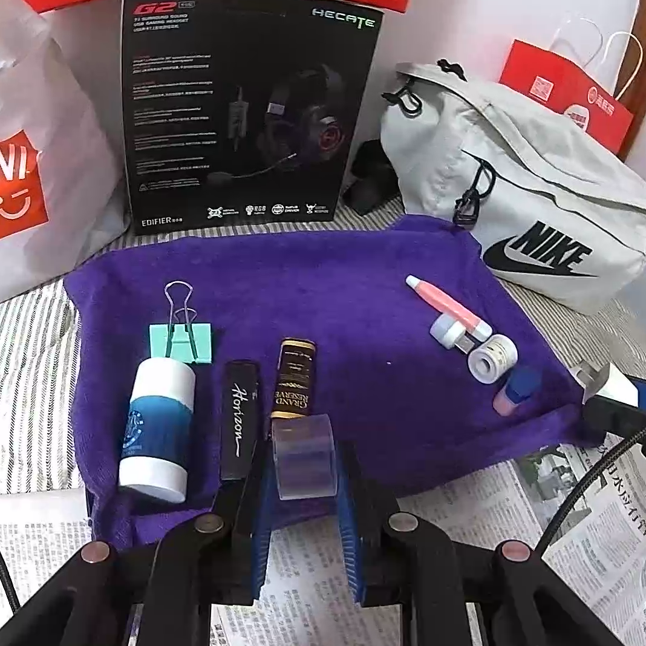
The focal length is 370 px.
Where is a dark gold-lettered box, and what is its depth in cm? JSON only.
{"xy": [294, 382], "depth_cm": 23.1}
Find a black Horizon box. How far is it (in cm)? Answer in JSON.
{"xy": [240, 415], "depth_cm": 21.0}
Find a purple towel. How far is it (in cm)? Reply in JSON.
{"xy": [340, 300], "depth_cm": 29.7}
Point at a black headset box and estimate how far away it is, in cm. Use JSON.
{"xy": [249, 113], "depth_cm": 26.2}
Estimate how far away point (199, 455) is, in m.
0.201
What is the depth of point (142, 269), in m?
0.257
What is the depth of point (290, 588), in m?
0.167
